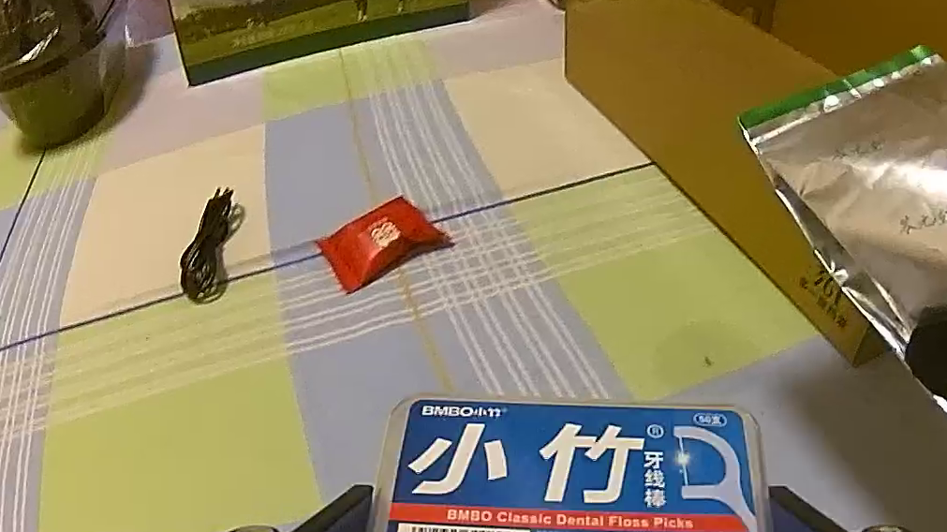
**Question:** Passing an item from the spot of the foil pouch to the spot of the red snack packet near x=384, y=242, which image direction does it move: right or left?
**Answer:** left

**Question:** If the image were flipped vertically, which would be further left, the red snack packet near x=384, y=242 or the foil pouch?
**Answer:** the red snack packet

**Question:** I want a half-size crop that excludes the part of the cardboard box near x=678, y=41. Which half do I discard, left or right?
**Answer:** right

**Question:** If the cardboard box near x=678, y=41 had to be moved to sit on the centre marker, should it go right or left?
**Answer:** left

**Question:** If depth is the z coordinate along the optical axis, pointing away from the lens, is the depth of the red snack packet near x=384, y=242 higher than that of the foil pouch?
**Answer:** yes

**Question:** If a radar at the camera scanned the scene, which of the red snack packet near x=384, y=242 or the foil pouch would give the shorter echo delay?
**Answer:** the foil pouch

